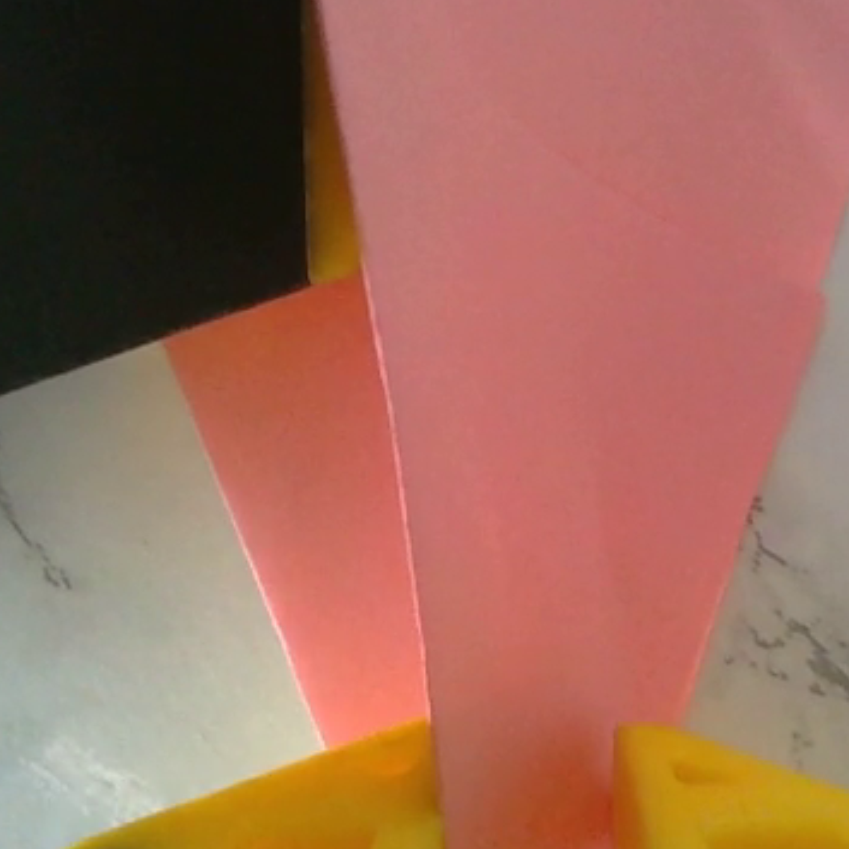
> What is the separation between the fingertips and the paper near [614, 32]?
about 0.076m
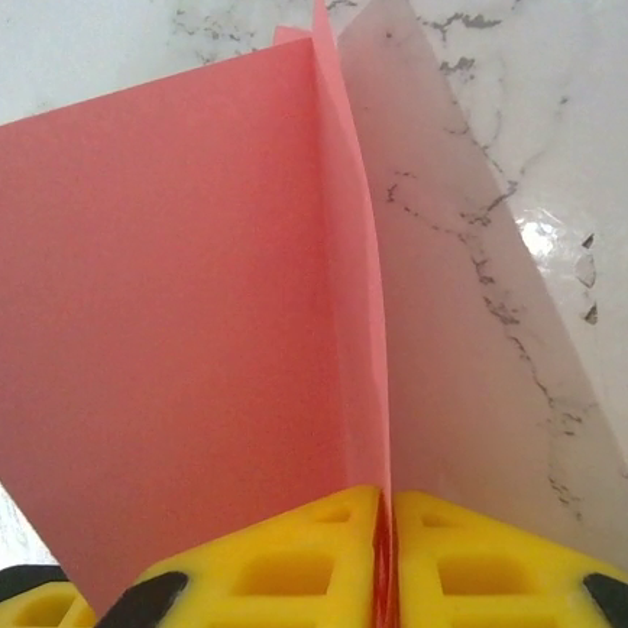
> What is the separation between the fingertips and the pink paper sheet near [155, 324]?
about 0.050m
